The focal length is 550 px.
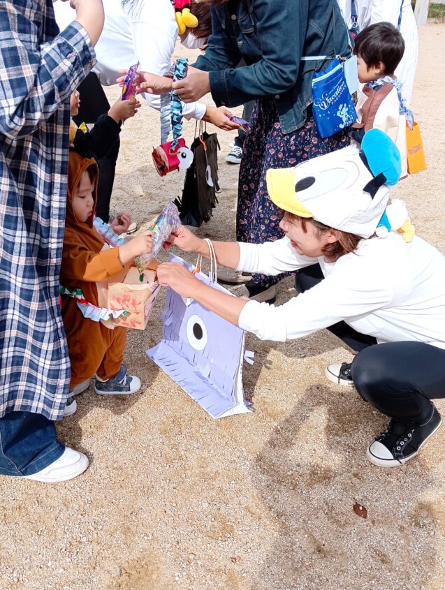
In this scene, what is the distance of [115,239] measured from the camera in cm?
209

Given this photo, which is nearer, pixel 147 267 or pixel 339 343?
pixel 147 267

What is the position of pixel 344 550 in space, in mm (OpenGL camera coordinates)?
(417, -874, -1847)

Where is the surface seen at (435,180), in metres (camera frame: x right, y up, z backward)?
(1.93, 1.04, -4.97)

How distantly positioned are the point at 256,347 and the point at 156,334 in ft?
1.76

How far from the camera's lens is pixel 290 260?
7.31 feet

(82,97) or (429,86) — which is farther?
(429,86)

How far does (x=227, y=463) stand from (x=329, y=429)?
0.48 m

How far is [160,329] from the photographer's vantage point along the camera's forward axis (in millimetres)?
2935

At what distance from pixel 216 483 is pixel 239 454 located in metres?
0.17

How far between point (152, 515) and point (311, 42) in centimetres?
194

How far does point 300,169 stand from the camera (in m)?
1.70

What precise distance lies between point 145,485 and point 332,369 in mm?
1058

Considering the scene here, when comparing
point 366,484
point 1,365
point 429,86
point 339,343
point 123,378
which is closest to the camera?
point 1,365

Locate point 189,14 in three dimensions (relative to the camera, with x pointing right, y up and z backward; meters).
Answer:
(-0.13, 1.08, -2.13)

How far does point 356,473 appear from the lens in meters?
2.13

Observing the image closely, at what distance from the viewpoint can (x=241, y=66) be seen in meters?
2.37

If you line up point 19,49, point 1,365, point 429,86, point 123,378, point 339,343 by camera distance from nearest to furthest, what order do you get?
point 19,49, point 1,365, point 123,378, point 339,343, point 429,86

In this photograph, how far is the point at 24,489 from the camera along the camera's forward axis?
6.63 feet

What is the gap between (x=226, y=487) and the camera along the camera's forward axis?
2050mm

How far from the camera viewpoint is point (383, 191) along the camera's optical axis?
64.4 inches

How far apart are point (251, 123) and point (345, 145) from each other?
0.51m

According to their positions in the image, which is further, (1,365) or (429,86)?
(429,86)
